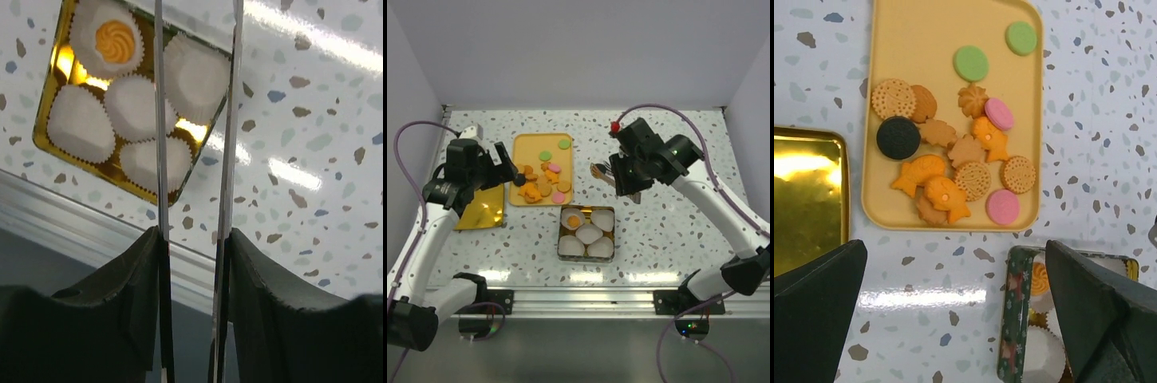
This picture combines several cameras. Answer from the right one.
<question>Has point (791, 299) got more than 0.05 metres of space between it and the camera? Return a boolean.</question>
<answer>true</answer>
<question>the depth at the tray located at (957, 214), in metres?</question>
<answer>0.348</answer>
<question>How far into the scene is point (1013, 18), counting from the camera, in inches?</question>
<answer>16.4</answer>
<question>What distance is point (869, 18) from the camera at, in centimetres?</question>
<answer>35.2</answer>
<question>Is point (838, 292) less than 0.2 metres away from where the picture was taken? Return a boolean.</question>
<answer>true</answer>
